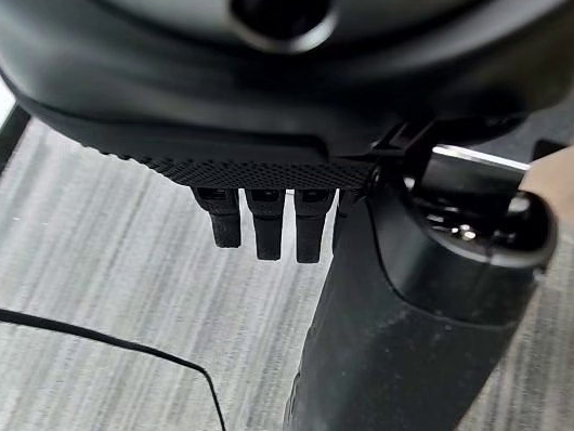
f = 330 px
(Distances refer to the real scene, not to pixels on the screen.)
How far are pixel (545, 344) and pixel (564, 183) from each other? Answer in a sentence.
A string stretched from pixel (545, 344) to pixel (564, 183) would measure 25.4 centimeters.
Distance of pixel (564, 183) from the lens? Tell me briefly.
The range from the camera to pixel (564, 183) is 44.1 centimeters.
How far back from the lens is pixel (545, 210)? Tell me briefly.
The range from the camera to pixel (545, 210) is 5.8 centimeters.
